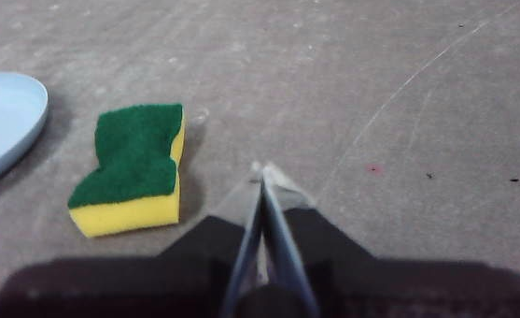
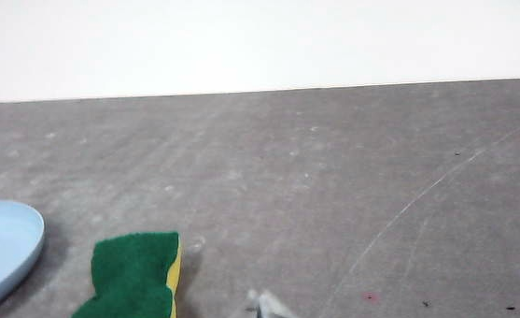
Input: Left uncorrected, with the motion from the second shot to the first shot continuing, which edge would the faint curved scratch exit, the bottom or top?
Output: top
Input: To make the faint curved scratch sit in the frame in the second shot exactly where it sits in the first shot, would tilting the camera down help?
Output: yes
